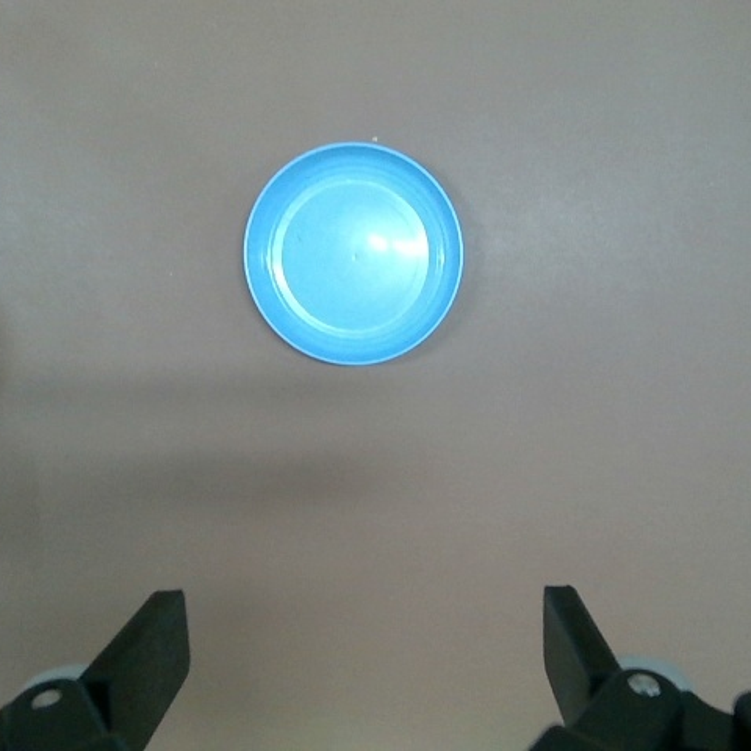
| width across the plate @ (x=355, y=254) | 19.6 centimeters |
